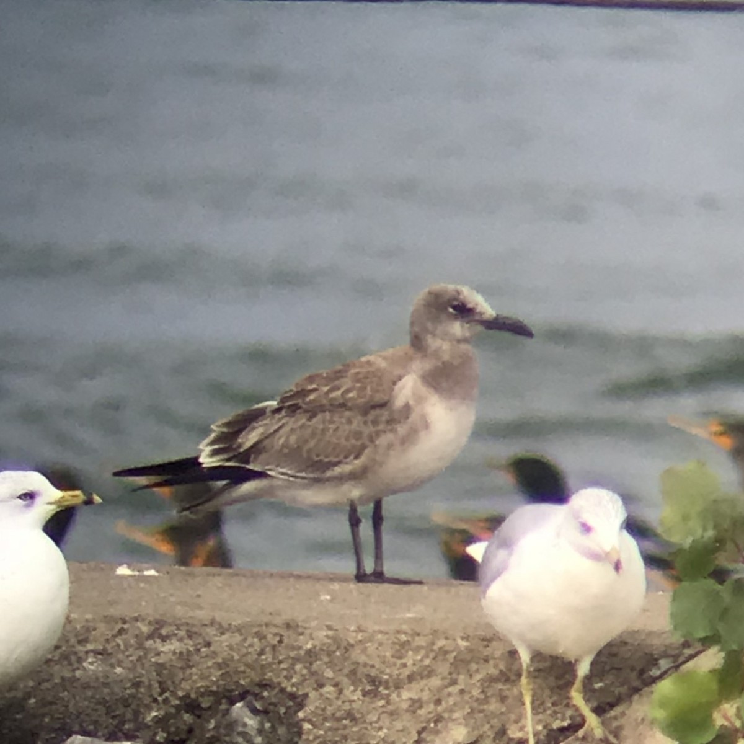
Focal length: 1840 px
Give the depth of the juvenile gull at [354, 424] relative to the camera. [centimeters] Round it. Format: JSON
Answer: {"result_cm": 157}
